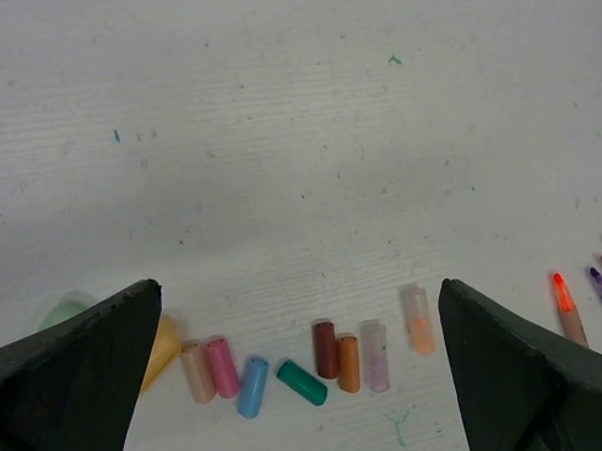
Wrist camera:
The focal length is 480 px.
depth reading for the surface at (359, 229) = 281 mm
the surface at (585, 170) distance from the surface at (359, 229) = 162 mm
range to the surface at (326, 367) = 278 mm
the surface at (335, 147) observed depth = 272 mm
